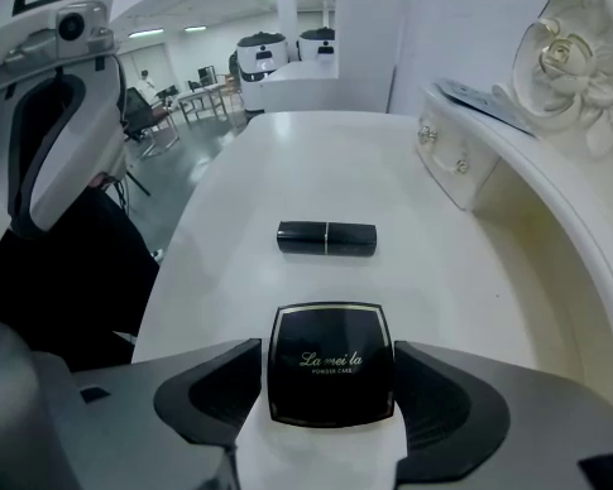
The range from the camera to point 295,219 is 177mm.
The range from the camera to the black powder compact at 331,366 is 89mm.
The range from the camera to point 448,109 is 133mm.
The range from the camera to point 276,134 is 296mm.
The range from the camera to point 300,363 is 92mm.
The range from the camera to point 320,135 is 279mm.
